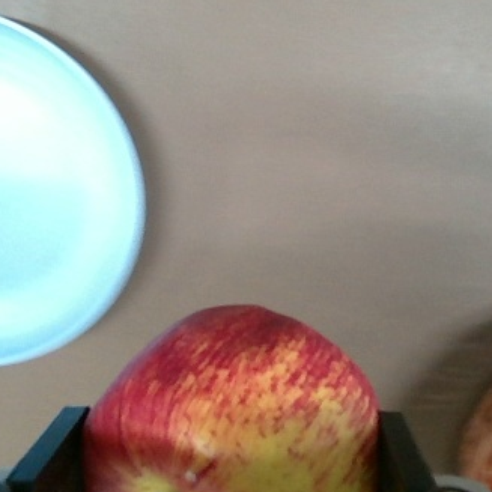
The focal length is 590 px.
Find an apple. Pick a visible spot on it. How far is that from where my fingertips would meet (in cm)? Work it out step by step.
Where the fingertips would meet: pixel (232, 452), depth ≈ 16.4 cm
Apple: pixel (229, 450), depth ≈ 11.6 cm
Ahead = object depth - fingertip depth = 11.6 - 16.4 = -4.8 cm
Right of the fingertips ≈ 0.2 cm
Down from the fingertips ≈ -1.9 cm
Distance = √(ahead² + right² + down²) = √((-4.8)² + 0.2² + (-1.9)²) = 5.2 cm
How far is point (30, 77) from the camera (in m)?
0.314
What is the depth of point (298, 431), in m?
0.120
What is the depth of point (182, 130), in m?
0.339
